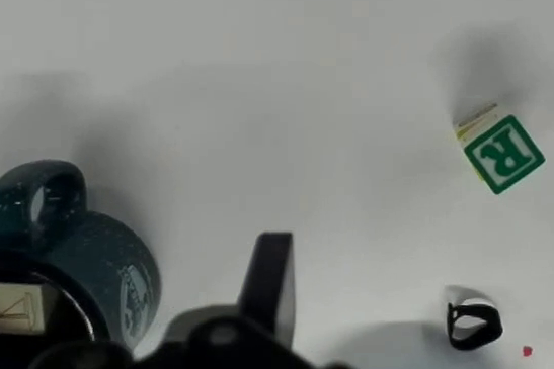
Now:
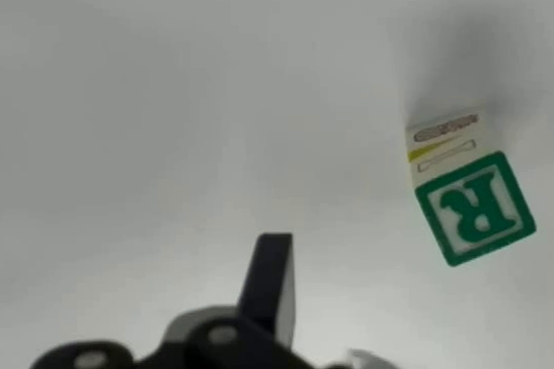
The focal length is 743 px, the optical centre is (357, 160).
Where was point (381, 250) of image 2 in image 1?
[454, 210]
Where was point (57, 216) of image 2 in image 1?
[235, 229]
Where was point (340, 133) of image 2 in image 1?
[411, 135]
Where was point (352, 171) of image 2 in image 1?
[424, 159]
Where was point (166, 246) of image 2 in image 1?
[309, 235]
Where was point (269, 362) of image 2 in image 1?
on the gripper
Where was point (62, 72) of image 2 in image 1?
[226, 131]
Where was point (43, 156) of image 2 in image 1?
[220, 189]
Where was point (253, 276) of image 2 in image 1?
on the gripper
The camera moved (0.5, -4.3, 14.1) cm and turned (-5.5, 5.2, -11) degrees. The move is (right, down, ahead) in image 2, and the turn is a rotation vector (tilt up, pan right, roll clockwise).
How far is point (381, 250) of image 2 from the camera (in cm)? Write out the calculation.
In image 1: (454, 210)
Lens distortion: small
Corrected for the turn = (454, 210) rotated by (5.5, -5.2, 11) degrees = (382, 150)
Parallax in y = 150 − 250 = -100 px
Pixels from centre = 150 − 160 = -10 px
Depth = (focal length × move down − pixels from centre × move ahead) / parallax = (743 × (-4.3) − (-10) × 14.1) / (-100) = (-3194.9 − (-141)) / (-100) = -3053.9 / (-100) = 30.5 cm
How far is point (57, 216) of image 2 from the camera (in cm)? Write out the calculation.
In image 1: (235, 229)
Lens distortion: small
Corrected for the turn = (235, 229) rotated by (5.5, -5.2, 11) degrees = (161, 127)
Parallax in x = 161 − 57 = 104 px
Pixels from centre = 161 − 357 = -196 px
Depth = (focal length × move right − pixels from centre × move ahead) / parallax = (743 × 0.5 − (-196) × 14.1) / 104 = (371.5 − (-2763.6)) / 104 = 3135.1 / 104 = 30.1 cm
